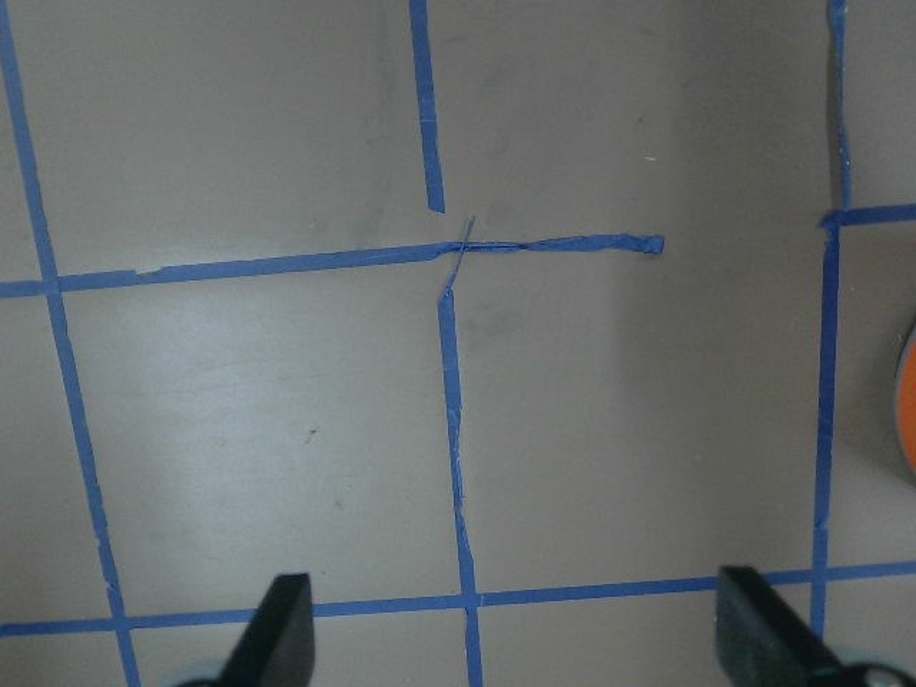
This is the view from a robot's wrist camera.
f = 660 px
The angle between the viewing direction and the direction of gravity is 13 deg.
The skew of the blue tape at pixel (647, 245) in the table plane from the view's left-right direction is 4 deg.
